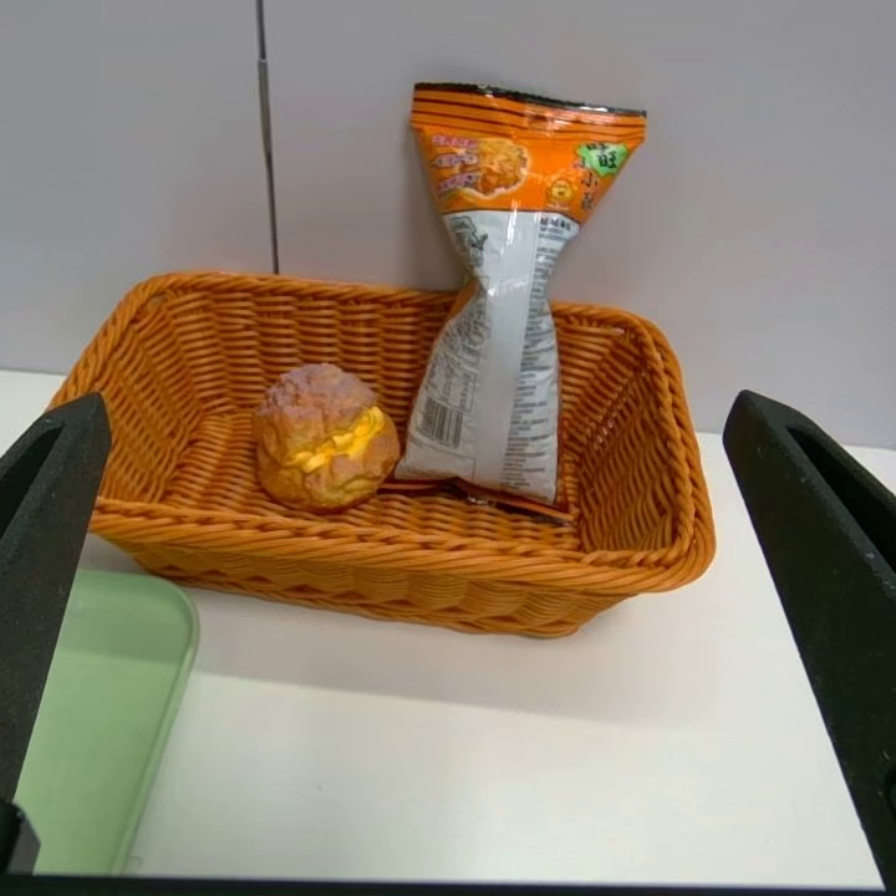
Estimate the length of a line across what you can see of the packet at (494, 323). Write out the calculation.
True size ≈ 18.8 cm
Endpoints: (469, 483), (532, 95)
Size in pixels = √((532 − 469)² + (483 − 95)²) = 393 px
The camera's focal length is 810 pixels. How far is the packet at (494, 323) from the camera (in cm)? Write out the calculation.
Distance from the camera = focal length × true size ÷ size in pixels = 810 × 18.8 ÷ 393 = 38.7 cm
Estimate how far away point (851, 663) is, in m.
0.086
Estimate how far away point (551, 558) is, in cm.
31.0
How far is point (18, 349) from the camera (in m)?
0.534
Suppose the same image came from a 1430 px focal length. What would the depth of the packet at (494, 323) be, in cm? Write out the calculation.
Distance from the camera = focal length × true size ÷ size in pixels = 1430 × 18.8 ÷ 393 = 68.4 cm
